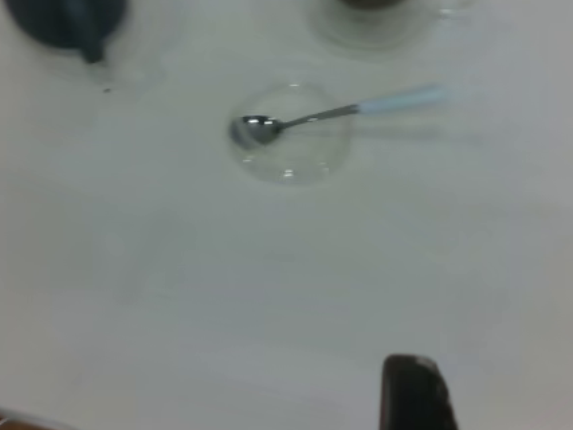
Q: How far apart, point to point, are point 463,11 and the spoon at 332,116, in centimetres? Digits only.
A: 13.7
Q: Using depth, how far is point 169,153 from point 471,269, in centimetres? Digits only.
A: 21.1
Q: Say how far point 185,102 is from point 572,180. (Unit: centimetres) Digits only.
A: 26.4
Q: In the actual world, point 549,226 is how far from point 392,139, in centimetres? Digits only.
A: 11.5
Q: At what distance from the camera does the spoon at 332,116 appear, in centimetres? Digits only.
A: 56.5
Q: Is point 392,139 out past 30 cm from the camera? Reply YES or NO.
A: YES
